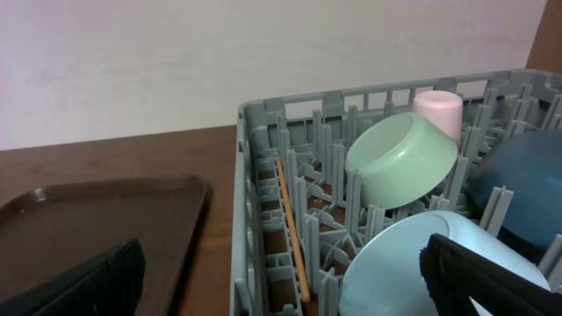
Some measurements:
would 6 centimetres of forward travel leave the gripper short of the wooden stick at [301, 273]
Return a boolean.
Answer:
True
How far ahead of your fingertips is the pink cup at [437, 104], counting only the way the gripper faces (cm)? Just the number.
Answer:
27.6
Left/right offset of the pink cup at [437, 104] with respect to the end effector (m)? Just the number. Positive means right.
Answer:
0.195
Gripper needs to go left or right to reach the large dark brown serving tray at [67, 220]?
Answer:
left
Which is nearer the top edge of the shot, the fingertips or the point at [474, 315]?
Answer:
The fingertips
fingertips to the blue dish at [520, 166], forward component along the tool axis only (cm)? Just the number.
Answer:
15.1
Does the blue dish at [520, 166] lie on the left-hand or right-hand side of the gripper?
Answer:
right
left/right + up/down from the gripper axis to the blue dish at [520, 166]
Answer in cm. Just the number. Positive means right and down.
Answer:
[21.1, 3.9]
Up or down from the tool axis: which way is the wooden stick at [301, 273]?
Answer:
down
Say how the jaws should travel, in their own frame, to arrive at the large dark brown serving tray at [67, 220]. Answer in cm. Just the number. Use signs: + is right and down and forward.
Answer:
[-30.6, 18.1, 25.8]
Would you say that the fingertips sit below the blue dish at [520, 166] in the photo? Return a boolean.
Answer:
True
